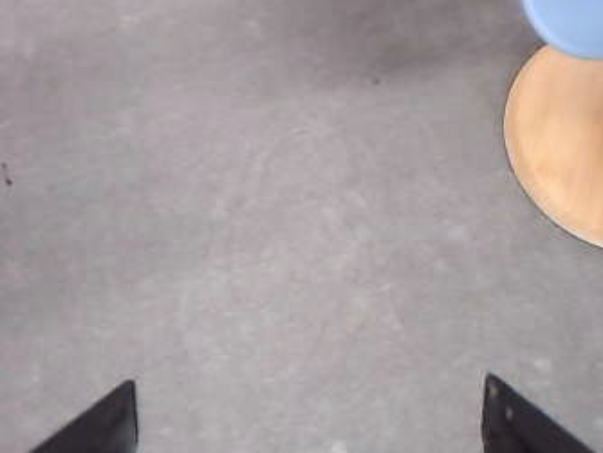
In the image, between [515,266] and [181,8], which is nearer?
[515,266]

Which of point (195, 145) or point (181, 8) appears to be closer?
point (195, 145)

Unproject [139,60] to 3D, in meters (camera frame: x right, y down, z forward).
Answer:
(-0.107, -0.110, 0.543)

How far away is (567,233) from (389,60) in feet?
0.544

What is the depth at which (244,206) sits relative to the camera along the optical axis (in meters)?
0.513

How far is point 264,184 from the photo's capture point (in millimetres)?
519

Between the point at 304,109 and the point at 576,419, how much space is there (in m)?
0.256

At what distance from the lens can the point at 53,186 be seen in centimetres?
50.6

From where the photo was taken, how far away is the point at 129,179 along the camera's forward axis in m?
0.513

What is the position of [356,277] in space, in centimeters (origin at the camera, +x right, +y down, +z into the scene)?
(3.4, 3.1, 50.5)

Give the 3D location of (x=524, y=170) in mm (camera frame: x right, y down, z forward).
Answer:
(145, -36, 530)

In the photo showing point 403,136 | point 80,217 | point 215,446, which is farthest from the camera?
point 403,136

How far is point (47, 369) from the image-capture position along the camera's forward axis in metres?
0.467

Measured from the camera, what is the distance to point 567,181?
1.724ft

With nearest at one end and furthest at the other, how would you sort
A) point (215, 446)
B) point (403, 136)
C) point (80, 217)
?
point (215, 446), point (80, 217), point (403, 136)

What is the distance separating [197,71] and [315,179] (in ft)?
0.357

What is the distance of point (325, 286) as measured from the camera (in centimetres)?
50.1

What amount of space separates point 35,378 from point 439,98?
0.309 m

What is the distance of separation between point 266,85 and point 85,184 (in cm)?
13.4

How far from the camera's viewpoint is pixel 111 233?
499mm

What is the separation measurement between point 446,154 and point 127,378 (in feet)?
0.806

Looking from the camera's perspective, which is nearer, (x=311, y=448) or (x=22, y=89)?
(x=311, y=448)

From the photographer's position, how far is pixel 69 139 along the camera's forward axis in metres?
0.518
